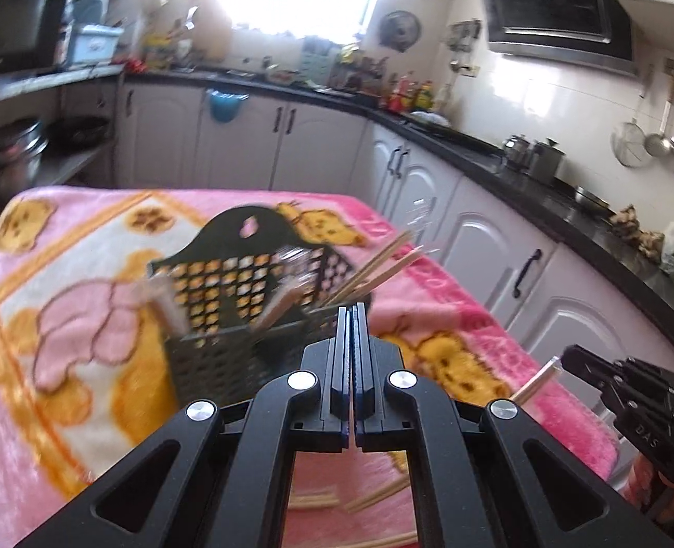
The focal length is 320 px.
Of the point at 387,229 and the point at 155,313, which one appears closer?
the point at 155,313

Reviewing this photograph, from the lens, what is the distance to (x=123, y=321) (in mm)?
299

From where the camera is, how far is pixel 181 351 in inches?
7.55

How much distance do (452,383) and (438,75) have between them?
2.109 metres

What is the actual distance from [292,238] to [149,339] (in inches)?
7.52

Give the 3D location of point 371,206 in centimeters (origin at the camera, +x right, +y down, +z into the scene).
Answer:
(15.8, -30.5, 143.8)

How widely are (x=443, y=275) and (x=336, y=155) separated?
1193mm

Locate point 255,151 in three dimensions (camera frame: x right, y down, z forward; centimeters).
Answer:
(-40.6, -59.4, 145.7)

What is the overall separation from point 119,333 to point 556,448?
367 mm

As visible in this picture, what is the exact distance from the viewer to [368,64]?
5.632ft

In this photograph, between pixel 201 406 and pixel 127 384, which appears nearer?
pixel 201 406

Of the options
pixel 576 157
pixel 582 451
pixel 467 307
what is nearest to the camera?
pixel 582 451

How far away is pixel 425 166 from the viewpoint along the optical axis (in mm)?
1049

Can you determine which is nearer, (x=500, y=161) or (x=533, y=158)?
(x=533, y=158)

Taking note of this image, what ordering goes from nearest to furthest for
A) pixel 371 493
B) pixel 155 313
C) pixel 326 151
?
pixel 155 313 < pixel 371 493 < pixel 326 151

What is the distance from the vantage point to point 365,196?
1.508m

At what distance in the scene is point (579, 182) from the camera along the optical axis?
0.944 m

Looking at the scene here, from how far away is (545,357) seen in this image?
57.2 centimetres

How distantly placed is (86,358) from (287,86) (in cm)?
167.1

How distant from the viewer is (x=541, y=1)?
0.751 m

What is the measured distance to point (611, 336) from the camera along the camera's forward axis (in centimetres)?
42.4

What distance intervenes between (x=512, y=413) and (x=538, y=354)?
679 mm

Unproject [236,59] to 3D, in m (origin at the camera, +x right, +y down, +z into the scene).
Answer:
(-0.637, -1.309, 1.591)
